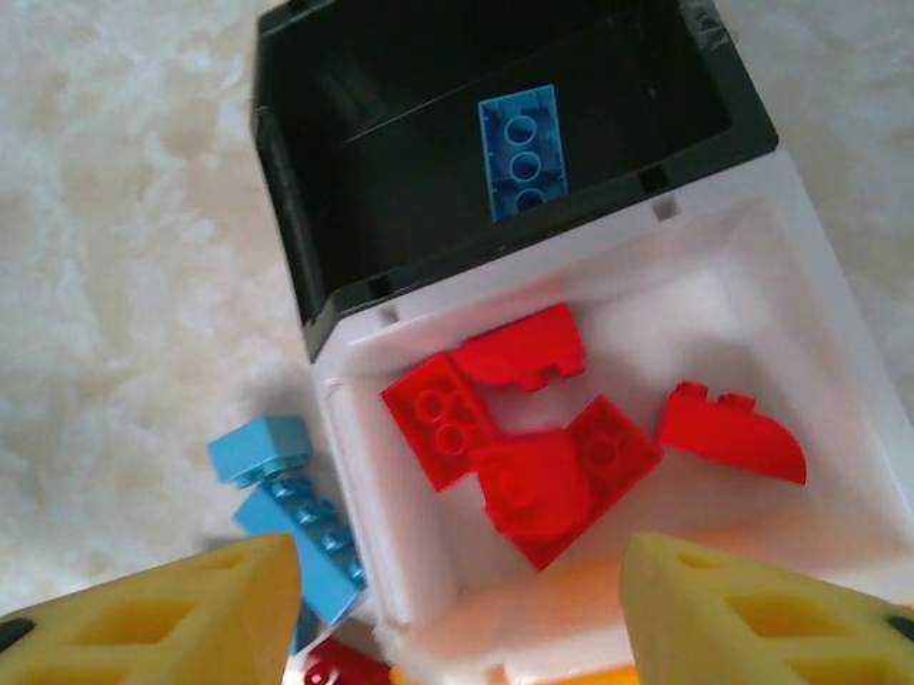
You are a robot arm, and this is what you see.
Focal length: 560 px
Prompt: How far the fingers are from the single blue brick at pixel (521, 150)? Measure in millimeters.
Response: ~186 mm

